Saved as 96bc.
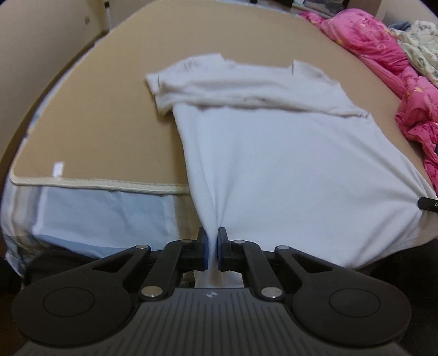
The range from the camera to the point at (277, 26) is 86.4 cm.
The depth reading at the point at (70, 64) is 123.8 cm.
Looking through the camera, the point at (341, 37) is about 87.8 cm away.
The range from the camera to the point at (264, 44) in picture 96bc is 67.2 cm.
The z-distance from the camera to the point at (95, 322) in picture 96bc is 4.2 cm.
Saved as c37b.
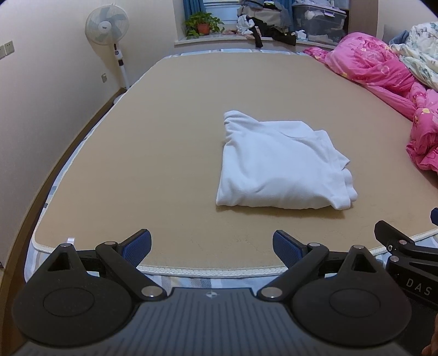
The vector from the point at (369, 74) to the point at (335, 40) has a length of 133.3 cm.
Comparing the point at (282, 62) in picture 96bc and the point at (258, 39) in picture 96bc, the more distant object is the point at (258, 39) in picture 96bc.
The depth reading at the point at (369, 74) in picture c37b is 86.4 cm.
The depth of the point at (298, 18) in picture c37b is 170.9 cm.
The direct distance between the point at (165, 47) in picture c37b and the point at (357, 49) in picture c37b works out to 189.8 cm.
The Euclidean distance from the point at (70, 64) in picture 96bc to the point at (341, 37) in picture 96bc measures 214.9 cm.
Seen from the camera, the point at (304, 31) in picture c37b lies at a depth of 171.2 cm.
